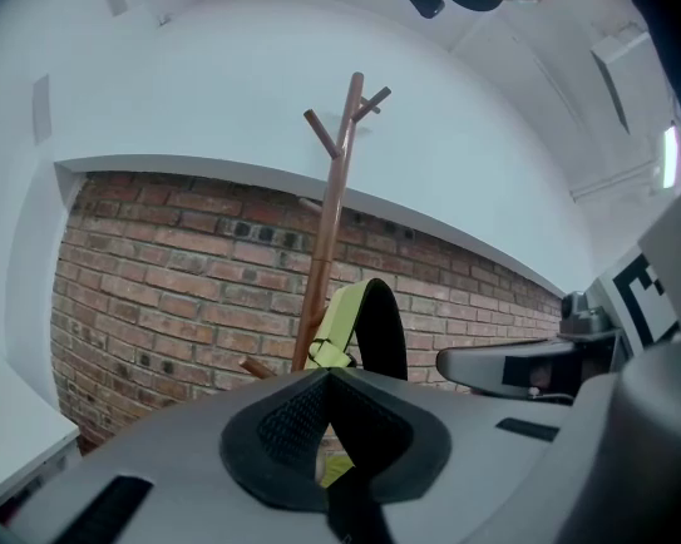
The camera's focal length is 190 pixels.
Compute the norm of the vector from the spot at pixel 251,329 to the spot at pixel 361,261. Report lengths in mm. Number only.
Answer:
363
the depth at the spot at pixel 290,212, in mm? Number only.
Answer:
513
Tell me the distance from the viewpoint to the spot at pixel 361,261. Report lengths in mm. Number only.
Answer:
562
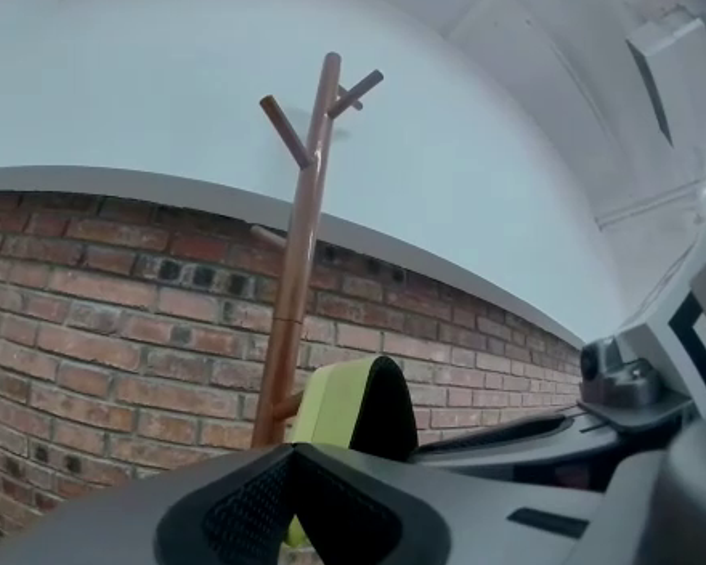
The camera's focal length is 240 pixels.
Compute the norm of the vector from the spot at pixel 461,214 to the spot at pixel 339,329. Report lengths in mm. Number only.
Answer:
389
the depth at the spot at pixel 461,214, in mm? Number only.
Answer:
569
Tell me the distance from the viewpoint to the spot at pixel 339,329. Report lengths in mm. Number only.
Answer:
516
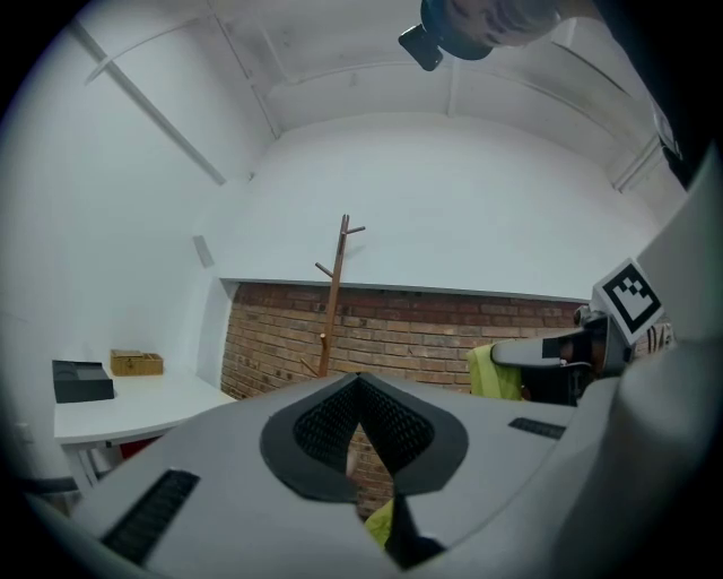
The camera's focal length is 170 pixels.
Compute the norm of the vector from the spot at pixel 233,255 to the spot at pixel 419,256. Report lengths in mm. Number only.
Answer:
1167
the depth at the spot at pixel 233,255, in mm? Number only.
Answer:
997
Tell me the distance from the viewpoint to the spot at pixel 419,256. Report lengths in mm. Number only.
Answer:
738
